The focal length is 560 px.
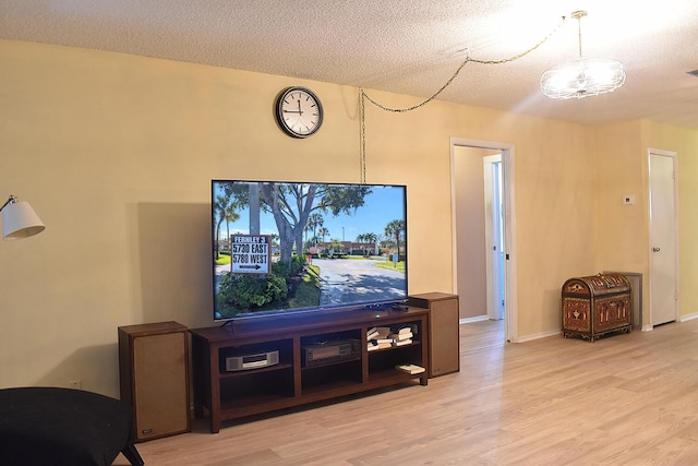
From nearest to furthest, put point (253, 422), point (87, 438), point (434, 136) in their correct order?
point (87, 438) → point (253, 422) → point (434, 136)

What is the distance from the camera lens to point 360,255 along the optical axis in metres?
3.89

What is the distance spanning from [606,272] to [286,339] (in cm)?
419

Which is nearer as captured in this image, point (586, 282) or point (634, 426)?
point (634, 426)

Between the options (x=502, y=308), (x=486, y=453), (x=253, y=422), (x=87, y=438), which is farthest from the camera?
(x=502, y=308)

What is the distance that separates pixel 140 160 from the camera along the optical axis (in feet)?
11.4

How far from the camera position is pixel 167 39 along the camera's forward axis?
322 cm

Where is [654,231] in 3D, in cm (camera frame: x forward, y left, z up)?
(609, -333, 1)

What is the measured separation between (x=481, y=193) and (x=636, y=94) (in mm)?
2271

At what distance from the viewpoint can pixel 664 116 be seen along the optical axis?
578cm

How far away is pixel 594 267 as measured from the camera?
20.6ft

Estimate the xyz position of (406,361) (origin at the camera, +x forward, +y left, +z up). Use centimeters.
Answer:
(429, -44, -99)

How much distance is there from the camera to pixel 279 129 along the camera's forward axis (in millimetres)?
3996

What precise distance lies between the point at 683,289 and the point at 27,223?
675 centimetres

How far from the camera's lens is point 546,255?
5770 millimetres

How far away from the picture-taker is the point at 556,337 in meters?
5.67

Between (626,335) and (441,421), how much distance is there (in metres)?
3.26

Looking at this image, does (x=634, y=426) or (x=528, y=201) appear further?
(x=528, y=201)

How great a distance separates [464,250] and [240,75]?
3694 millimetres

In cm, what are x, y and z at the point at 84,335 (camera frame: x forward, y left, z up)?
(330, 156, -60)

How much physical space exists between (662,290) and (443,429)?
4183 millimetres

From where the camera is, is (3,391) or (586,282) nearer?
(3,391)

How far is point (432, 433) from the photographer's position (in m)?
3.16
